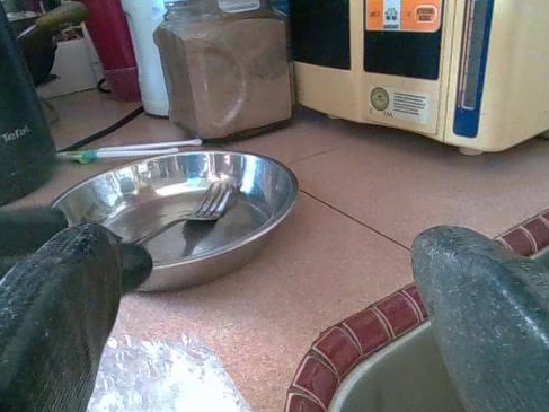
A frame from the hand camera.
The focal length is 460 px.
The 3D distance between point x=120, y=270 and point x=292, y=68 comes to 39.0 centimetres.
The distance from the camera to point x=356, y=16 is 36.9 centimetres.
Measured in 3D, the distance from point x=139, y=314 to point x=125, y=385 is 9.8 centimetres.
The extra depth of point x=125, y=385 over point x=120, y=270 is 4.1 centimetres.
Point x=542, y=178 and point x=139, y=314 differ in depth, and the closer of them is point x=139, y=314.
